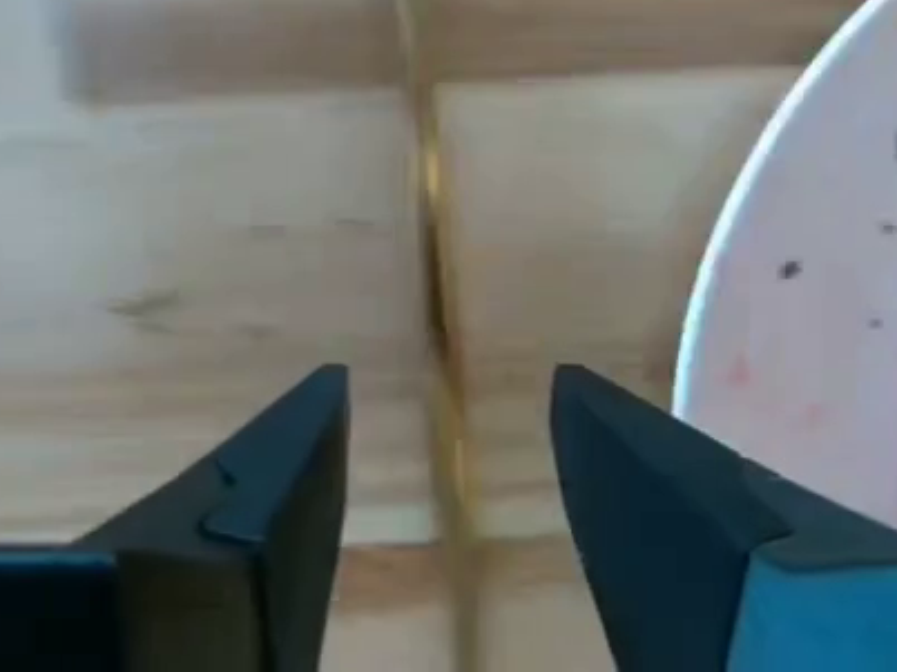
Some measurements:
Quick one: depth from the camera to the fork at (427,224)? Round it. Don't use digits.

fourteen centimetres

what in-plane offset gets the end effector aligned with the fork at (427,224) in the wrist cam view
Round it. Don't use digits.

left by zero centimetres, up by two centimetres

